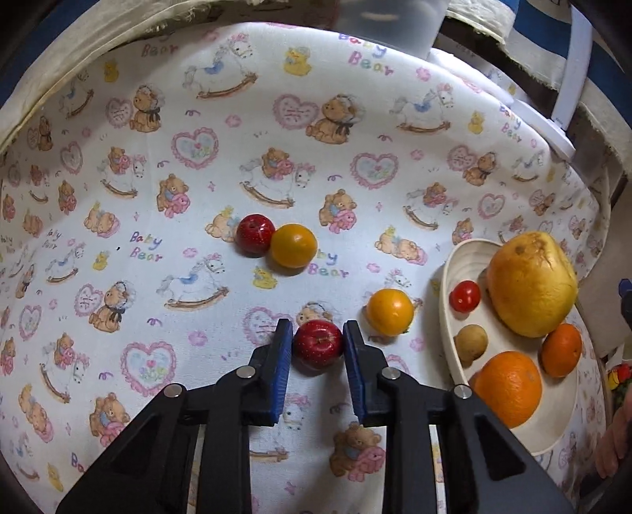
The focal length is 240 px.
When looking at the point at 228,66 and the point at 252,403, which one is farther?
the point at 228,66

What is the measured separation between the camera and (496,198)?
0.182 meters

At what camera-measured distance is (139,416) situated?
0.049 m

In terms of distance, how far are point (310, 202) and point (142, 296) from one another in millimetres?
138

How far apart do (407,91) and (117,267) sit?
23.0 cm

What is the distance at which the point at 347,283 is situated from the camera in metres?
0.163

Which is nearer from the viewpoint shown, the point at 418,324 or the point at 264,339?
the point at 264,339

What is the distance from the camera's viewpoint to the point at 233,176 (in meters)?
0.163

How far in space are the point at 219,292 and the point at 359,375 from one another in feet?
0.324

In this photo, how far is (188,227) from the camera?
0.165 meters

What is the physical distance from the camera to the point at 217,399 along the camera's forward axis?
0.206 ft

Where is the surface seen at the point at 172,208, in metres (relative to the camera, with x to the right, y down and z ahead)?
(-0.112, -0.043, 0.164)

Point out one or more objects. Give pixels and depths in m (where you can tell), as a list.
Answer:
- small yellow-orange fruit (390, 311): 0.128 m
- cream plate (446, 277)
- cherry tomato (465, 295): 0.147 m
- small red fruit (318, 345): 0.111 m
- big yellow apple (531, 285)
- small brown fruit (470, 342): 0.123 m

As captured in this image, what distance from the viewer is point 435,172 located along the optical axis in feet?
0.549

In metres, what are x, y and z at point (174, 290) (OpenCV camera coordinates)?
(-0.088, 0.016, 0.133)

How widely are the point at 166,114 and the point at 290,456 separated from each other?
21.4cm

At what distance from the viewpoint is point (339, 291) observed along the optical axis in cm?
15.8

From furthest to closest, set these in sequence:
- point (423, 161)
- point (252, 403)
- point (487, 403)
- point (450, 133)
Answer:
point (423, 161), point (450, 133), point (487, 403), point (252, 403)
